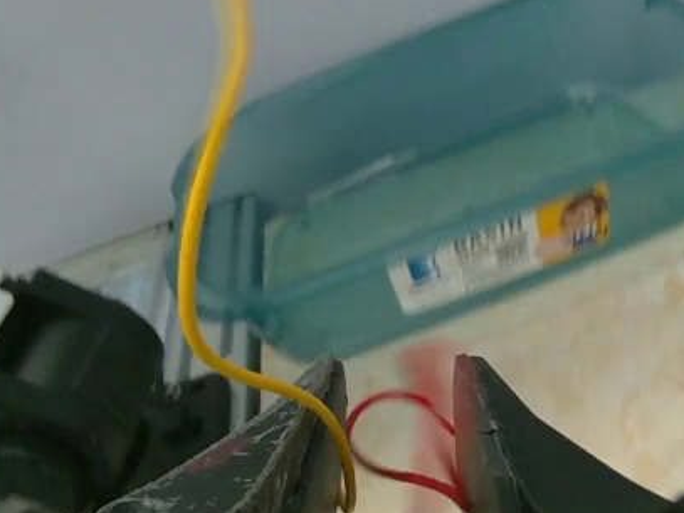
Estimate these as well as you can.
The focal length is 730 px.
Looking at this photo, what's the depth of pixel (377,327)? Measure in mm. 421 mm
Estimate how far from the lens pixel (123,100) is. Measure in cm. 57.8 cm
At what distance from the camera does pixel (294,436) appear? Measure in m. 0.099 m
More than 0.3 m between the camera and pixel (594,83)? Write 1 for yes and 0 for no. 1
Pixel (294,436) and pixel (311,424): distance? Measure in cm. 0.7 cm
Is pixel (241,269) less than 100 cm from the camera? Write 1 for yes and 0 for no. 1
